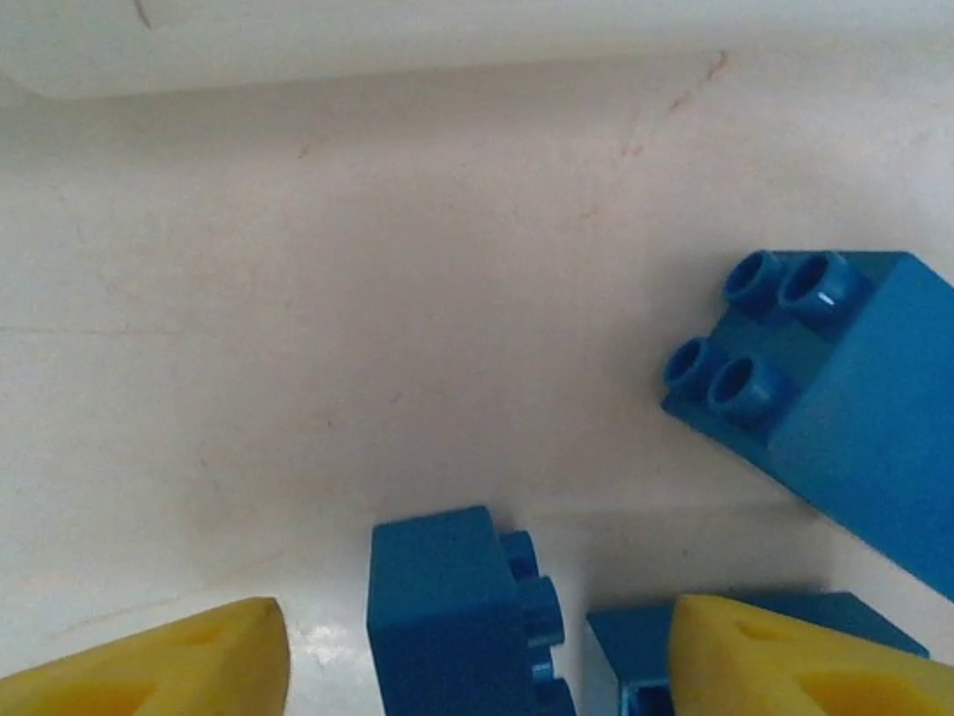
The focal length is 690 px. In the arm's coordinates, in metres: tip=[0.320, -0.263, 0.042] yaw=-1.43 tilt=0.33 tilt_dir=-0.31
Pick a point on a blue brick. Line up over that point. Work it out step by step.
Blue brick: at (456, 667)
Where the gripper would land: (477, 632)
Error right in the picture ~ -0.004 m
Error up in the picture ~ 0.000 m
Picture right, in the arm's axes = (cos(yaw), sin(yaw)) = (cos(-1.43), sin(-1.43)) = (0.140, -0.990)
Picture up, in the arm's axes = (-sin(yaw), cos(yaw)) = (0.990, 0.140)
Move = error right * picture right + error up * picture up = -0.004 * (0.140, -0.990) + 0.000 * (0.990, 0.140) = (-0.001, 0.004) m
Goal = tip + move = (0.320, -0.263) + (-0.001, 0.004) = (0.319, -0.259) m
Distance to move = sqrt((-0.001)**2 + 0.004**2) = 0.004 m
Lined up already (within 0.02 m)? 0.004 < 0.02, so yes
